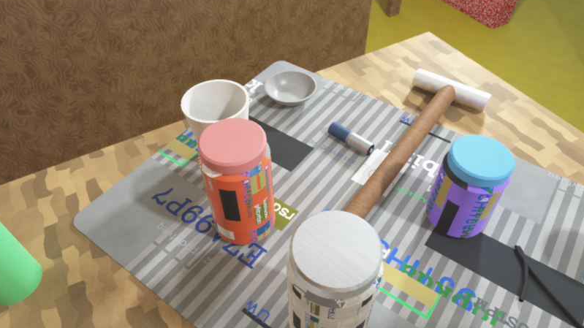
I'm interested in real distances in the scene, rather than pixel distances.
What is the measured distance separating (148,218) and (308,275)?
0.276 m

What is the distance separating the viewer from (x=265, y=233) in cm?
45.8

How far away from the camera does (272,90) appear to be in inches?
24.78

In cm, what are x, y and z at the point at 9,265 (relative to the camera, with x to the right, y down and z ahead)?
(-26.6, 9.6, 39.5)

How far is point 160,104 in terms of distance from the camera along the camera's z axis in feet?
2.586

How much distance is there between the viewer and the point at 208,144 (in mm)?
380

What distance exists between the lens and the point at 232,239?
17.77 inches

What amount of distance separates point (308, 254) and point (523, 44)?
7.941ft

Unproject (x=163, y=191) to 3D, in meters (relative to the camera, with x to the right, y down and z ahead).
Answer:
(-0.158, 0.033, 0.515)

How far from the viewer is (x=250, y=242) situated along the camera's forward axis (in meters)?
0.455

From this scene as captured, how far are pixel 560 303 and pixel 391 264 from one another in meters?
0.163

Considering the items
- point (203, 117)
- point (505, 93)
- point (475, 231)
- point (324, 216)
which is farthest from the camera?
point (505, 93)

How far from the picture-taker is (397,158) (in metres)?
0.512

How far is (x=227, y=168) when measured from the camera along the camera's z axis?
1.204 feet

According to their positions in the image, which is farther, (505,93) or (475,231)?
(505,93)

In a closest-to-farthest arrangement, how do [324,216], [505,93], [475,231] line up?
[324,216]
[475,231]
[505,93]

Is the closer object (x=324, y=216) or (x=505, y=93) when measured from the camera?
(x=324, y=216)

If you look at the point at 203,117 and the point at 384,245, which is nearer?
the point at 384,245

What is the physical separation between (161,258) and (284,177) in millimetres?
173

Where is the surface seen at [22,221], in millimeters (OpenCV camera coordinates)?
(-315, 67, 490)

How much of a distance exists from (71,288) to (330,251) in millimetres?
300

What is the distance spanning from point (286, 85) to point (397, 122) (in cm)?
17.9

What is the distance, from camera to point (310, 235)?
0.972 feet
